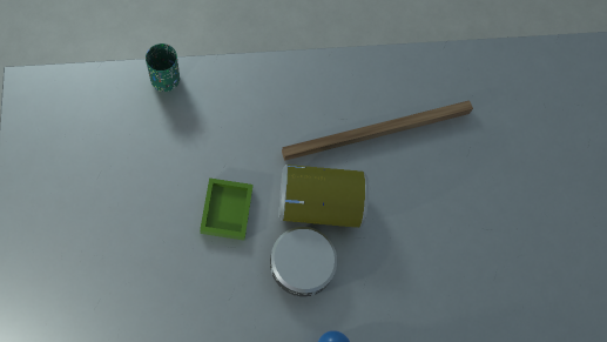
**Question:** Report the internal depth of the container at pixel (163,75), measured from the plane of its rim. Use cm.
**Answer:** 6.1

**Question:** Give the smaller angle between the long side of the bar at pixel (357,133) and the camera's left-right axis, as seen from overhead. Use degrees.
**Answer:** 17

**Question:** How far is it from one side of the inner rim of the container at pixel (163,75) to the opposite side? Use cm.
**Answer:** 4.2

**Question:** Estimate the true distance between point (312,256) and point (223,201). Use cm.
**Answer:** 14.4

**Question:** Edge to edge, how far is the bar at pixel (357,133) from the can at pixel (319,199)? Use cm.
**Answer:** 2.4

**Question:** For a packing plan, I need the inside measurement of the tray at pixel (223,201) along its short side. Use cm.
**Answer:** 4.8

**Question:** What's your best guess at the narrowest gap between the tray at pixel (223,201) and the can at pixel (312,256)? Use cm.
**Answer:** 3.9

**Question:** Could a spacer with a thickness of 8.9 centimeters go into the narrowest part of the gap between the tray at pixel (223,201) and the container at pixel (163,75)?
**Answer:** yep

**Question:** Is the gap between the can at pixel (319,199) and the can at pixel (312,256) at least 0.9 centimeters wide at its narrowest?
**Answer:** nope

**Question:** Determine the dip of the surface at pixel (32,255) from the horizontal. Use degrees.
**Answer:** 0

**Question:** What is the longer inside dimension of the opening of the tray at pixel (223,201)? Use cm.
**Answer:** 6.1

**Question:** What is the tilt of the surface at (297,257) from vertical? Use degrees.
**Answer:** 90

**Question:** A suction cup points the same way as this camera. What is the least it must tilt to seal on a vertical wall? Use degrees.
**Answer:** 70

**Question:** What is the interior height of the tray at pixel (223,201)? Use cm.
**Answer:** 1.1

